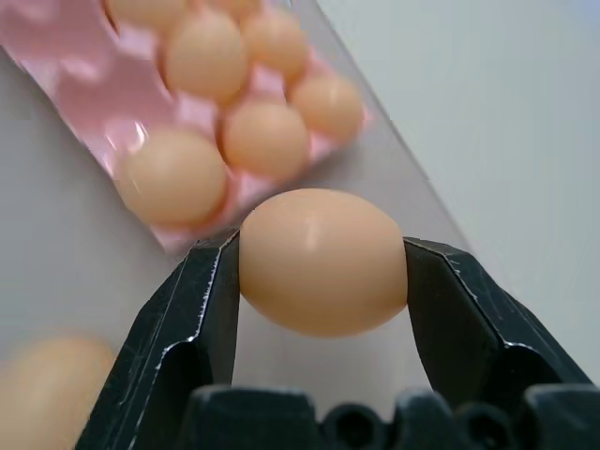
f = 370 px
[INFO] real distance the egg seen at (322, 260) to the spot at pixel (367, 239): 0.5 inches
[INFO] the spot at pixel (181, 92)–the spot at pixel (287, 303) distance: 4.9 inches
